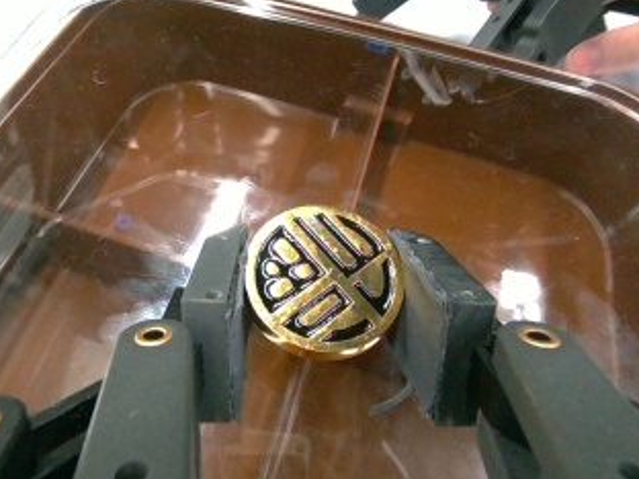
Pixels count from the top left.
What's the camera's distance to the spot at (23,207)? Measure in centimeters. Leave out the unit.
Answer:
16.5
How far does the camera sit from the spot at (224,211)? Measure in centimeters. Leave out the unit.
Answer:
20.1
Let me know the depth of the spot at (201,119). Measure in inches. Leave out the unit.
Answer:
8.8
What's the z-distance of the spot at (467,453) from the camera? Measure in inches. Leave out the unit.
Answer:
6.6
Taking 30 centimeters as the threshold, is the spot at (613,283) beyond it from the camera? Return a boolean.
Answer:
False
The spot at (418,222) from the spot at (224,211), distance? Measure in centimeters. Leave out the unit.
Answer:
9.0
